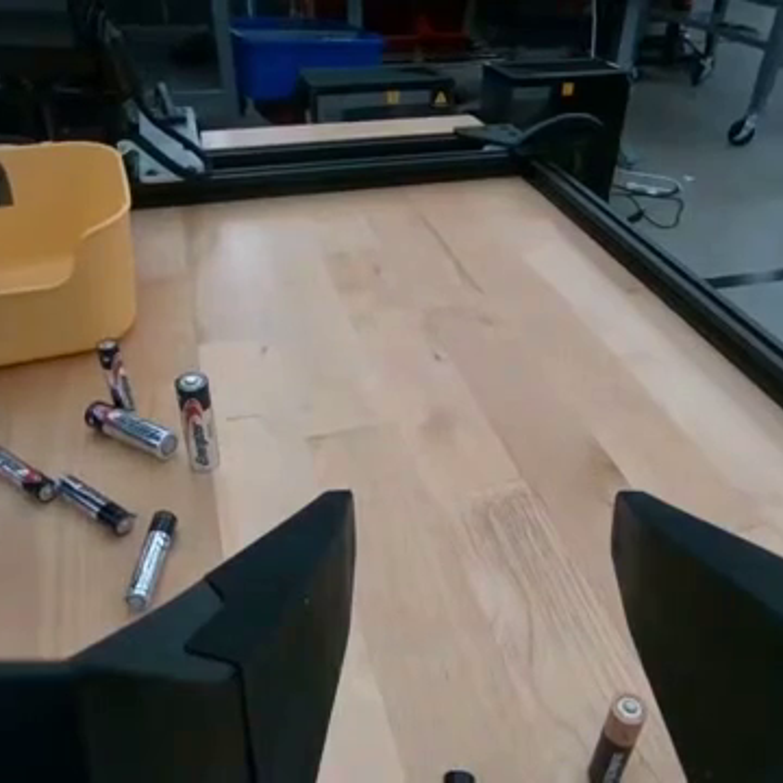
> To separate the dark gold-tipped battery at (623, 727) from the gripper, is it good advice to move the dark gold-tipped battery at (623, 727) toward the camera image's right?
yes
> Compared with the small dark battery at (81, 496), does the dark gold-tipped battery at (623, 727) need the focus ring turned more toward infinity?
no
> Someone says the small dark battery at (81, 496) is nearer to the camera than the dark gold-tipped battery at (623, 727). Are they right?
no
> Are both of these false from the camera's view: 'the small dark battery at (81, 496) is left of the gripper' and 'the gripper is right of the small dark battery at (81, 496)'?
no
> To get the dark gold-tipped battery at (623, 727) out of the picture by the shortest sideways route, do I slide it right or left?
right
